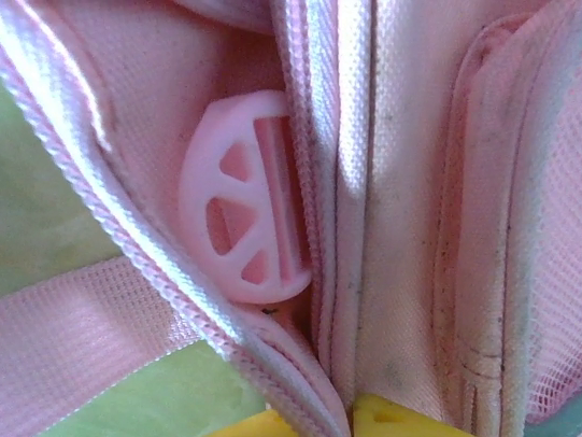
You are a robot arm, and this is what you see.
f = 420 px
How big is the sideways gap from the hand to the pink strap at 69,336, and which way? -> It's 5.6 centimetres left.
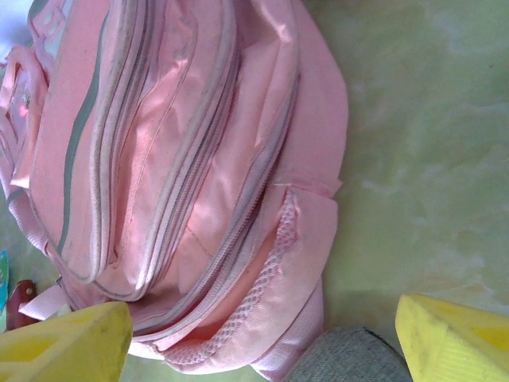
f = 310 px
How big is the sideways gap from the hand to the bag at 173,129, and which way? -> It's 4.8 centimetres left.
